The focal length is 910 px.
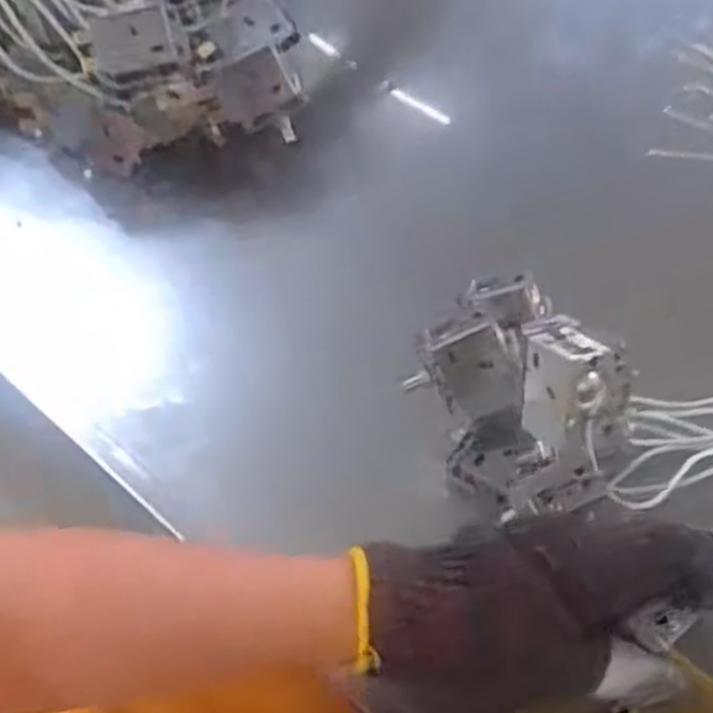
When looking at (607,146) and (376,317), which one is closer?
(607,146)

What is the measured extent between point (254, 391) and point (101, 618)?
0.470 metres

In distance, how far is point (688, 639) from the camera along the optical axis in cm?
43.5

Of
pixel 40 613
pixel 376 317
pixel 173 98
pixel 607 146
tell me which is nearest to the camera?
pixel 40 613

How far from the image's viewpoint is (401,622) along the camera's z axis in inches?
14.26

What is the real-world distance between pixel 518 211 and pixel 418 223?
0.079 m

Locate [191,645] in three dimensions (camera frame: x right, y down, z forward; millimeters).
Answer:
(-59, 106, 337)

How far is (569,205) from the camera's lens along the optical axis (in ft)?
2.332

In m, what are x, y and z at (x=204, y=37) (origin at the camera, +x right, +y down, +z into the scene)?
(-0.085, -0.187, 0.608)

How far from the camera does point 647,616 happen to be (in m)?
0.342

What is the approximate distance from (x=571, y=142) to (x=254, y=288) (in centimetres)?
27.5

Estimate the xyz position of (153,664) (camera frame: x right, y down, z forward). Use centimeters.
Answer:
(-7.2, 11.2, 33.5)

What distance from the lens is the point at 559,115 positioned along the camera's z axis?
0.689 metres

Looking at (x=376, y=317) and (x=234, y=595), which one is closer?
(x=234, y=595)

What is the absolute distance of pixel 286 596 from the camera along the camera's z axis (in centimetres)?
34.1

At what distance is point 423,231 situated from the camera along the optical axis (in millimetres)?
743

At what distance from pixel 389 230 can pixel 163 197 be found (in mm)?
189

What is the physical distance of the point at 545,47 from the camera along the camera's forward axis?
0.687 meters

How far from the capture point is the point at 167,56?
578 millimetres

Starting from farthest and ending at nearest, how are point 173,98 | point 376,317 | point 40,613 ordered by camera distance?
point 376,317 → point 173,98 → point 40,613

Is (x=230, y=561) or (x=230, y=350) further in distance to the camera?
(x=230, y=350)

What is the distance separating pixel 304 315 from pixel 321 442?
0.112 metres

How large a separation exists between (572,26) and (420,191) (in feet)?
0.533
